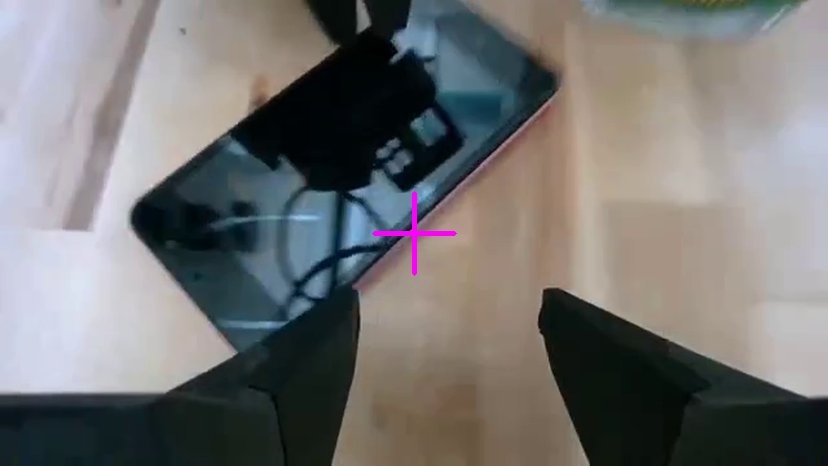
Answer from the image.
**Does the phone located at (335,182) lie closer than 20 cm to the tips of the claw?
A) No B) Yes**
B) Yes

